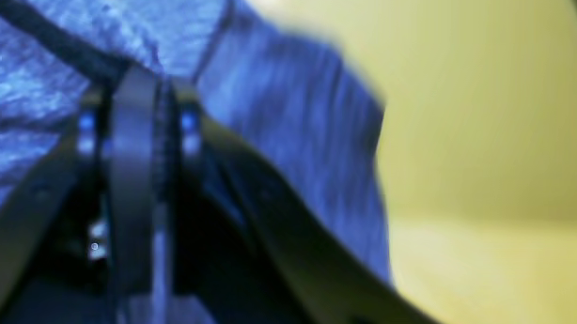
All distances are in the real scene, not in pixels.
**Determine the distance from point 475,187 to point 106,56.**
approx. 12.4 centimetres

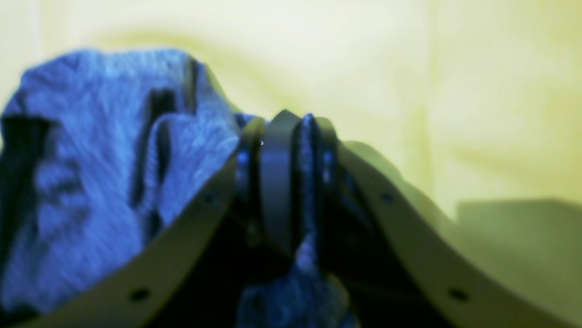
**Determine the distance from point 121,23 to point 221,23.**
approx. 7.3 centimetres

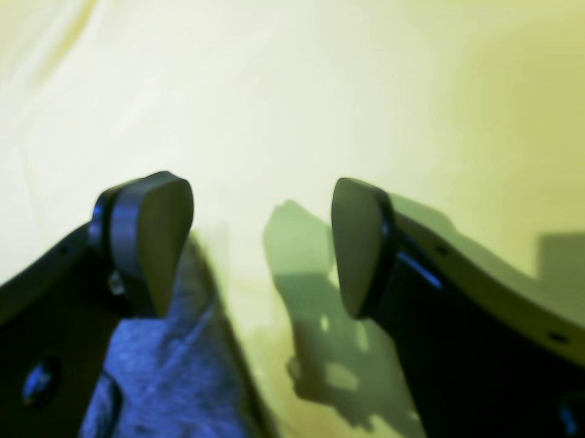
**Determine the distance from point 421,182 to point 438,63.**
approx. 4.5 centimetres

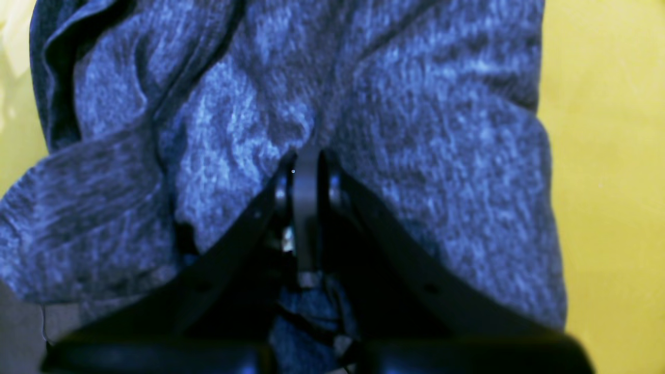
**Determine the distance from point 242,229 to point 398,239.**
approx. 4.2 centimetres

